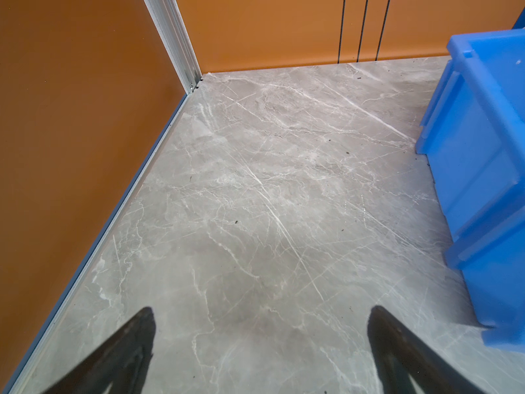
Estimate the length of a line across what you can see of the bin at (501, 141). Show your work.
Physical span ≈ 25.2 cm
Edges: (500, 31), (500, 348)
Apparent span = 348 − 31 = 317 px
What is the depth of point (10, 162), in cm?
23.1
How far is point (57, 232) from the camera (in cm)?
27.6
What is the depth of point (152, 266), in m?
0.258
